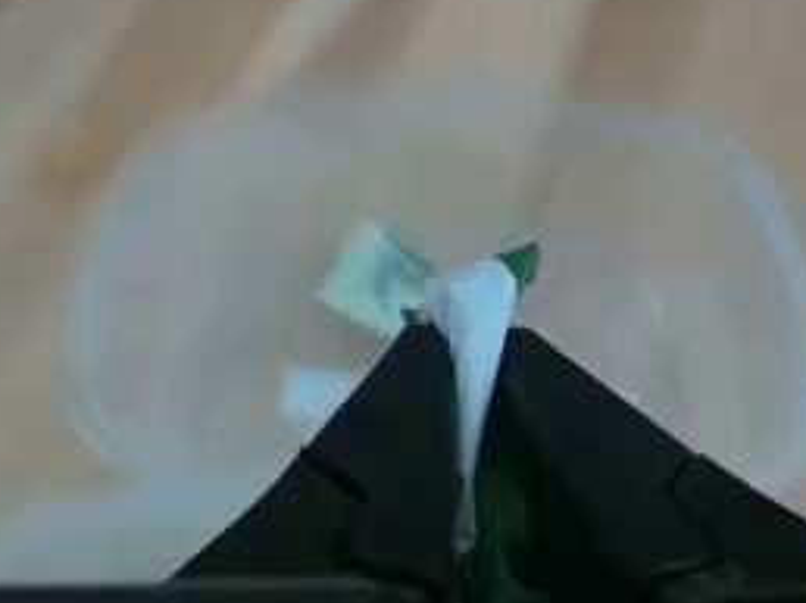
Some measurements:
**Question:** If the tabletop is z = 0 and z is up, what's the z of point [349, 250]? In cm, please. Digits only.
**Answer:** 0.0

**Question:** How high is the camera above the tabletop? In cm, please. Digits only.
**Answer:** 20.8

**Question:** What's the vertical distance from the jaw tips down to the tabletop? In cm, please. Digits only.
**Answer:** 11.3

